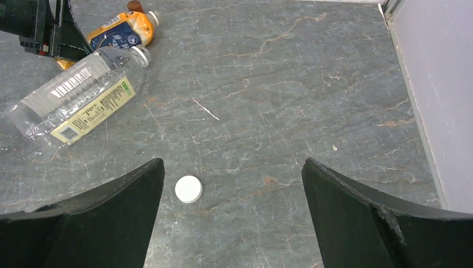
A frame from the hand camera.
### If a printer prints this photo starting from its top edge, which of the bottle seen at 56,114 or the white cap seen at 188,185 gets printed first?
the bottle

### If the arm is centered on the bottle seen at 56,114 and needs to be centered on the white cap seen at 188,185, does it move left or right in the camera view?
right

### For someone standing in front of the camera and facing it, is the bottle seen at 56,114 to their left or right?
right

